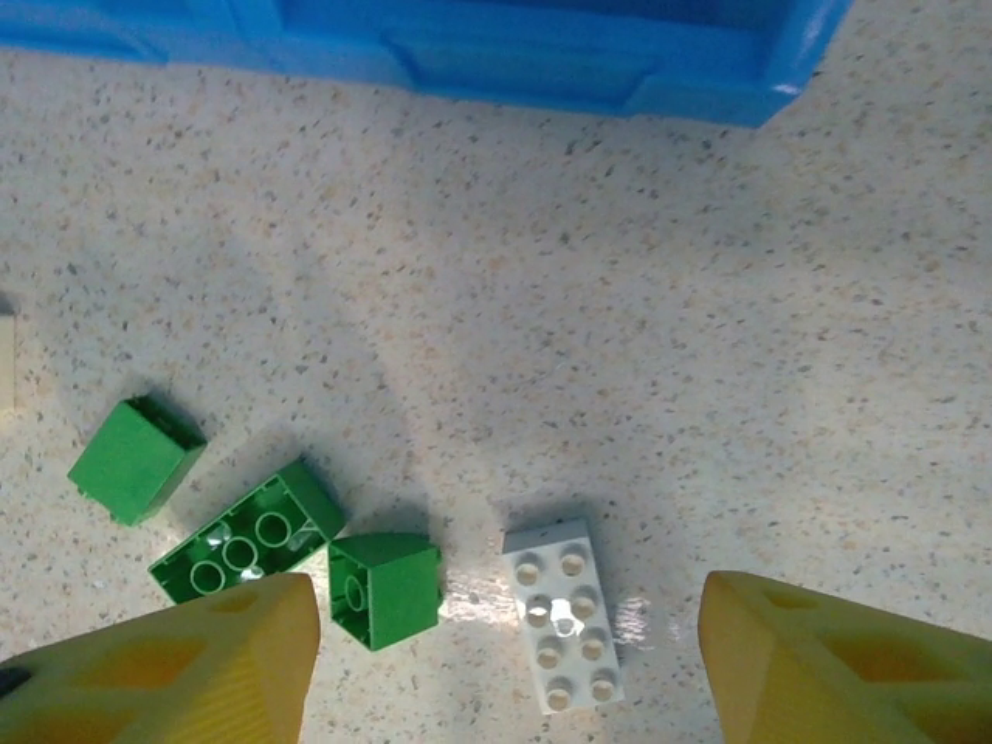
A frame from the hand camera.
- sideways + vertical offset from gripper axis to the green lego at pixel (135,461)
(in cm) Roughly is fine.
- 14 centimetres left, 5 centimetres down
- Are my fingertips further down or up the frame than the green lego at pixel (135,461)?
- down
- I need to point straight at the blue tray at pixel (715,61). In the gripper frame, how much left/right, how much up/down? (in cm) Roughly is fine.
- 6 centimetres right, 8 centimetres up
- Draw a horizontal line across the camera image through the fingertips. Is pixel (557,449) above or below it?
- above
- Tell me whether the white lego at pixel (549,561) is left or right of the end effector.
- right
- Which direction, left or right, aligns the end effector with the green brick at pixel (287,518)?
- left
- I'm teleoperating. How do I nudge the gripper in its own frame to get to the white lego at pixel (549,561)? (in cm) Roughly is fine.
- 2 centimetres right, 8 centimetres down, 9 centimetres forward
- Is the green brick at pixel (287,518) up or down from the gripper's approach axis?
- down
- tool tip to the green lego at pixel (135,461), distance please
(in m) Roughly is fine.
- 0.19 metres
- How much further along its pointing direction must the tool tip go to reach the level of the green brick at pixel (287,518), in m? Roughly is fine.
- 0.10 metres
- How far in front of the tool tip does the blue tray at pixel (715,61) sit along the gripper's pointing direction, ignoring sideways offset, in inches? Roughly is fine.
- 4 inches
